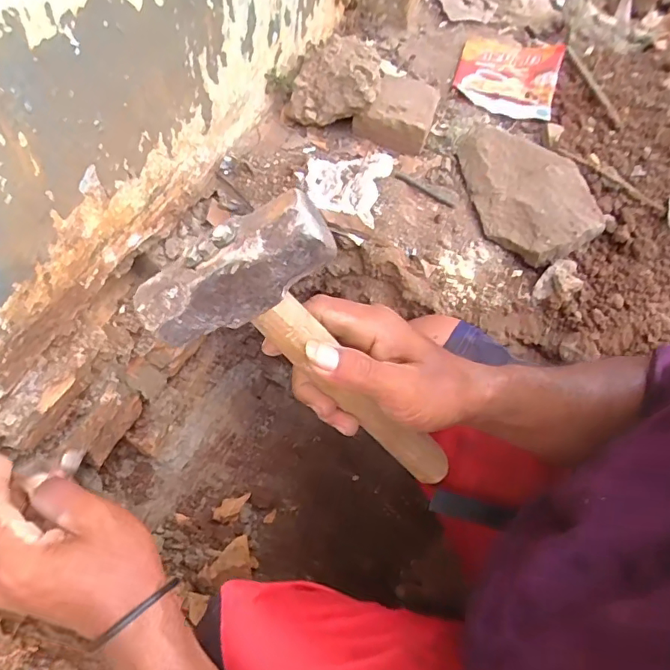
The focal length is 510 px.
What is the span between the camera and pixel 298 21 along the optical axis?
75.3cm

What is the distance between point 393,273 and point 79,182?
0.361 m

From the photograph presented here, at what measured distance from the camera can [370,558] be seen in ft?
2.774

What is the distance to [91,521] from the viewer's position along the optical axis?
31.8 centimetres

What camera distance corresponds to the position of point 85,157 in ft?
1.521

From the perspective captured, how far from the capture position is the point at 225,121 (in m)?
0.663

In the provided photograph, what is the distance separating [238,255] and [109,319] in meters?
0.450

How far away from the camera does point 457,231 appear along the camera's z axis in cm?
69.7

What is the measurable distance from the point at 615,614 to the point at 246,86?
681mm

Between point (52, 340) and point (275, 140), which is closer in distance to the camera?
point (52, 340)

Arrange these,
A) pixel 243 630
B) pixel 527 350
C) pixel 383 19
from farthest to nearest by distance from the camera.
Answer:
pixel 383 19 → pixel 527 350 → pixel 243 630

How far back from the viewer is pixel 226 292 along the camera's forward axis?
0.247 meters

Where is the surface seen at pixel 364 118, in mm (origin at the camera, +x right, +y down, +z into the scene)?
(42, -305, 725)

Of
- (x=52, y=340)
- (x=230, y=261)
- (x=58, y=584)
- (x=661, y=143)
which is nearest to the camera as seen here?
(x=230, y=261)

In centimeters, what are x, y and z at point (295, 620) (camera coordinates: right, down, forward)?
(-3.1, 22.7, 40.8)

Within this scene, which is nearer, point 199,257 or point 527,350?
point 199,257

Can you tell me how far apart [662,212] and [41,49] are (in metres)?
0.710

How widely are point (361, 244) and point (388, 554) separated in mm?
527

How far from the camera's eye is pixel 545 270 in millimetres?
671

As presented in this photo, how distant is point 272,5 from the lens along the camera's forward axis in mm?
666

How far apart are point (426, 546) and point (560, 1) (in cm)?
135.0

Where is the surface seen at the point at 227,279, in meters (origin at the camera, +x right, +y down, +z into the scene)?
(-0.051, -0.026, 0.242)

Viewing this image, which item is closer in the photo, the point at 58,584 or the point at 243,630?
the point at 58,584
